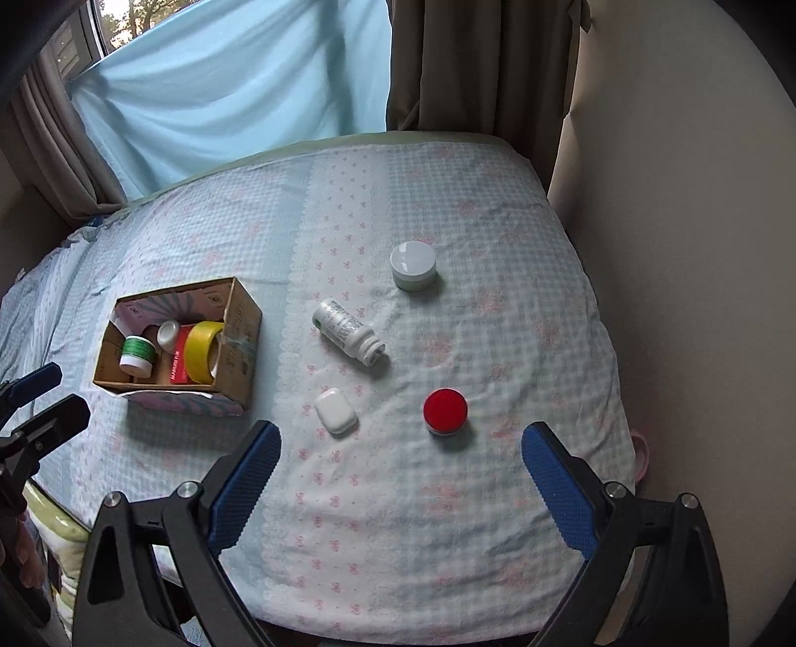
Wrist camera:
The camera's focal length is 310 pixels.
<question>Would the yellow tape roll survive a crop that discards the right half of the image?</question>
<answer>yes</answer>
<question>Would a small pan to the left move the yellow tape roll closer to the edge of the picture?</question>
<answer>no</answer>
